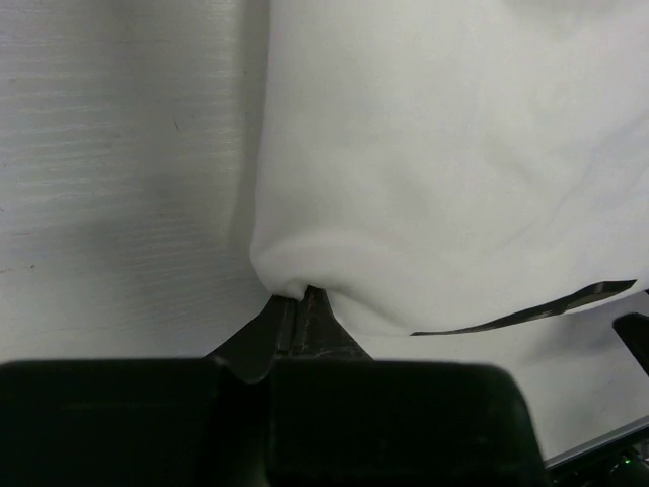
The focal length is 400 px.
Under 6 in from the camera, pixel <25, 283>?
Yes
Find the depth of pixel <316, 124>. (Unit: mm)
113
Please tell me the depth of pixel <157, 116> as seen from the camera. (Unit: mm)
103
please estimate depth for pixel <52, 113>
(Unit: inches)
3.7
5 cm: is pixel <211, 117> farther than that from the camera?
Yes
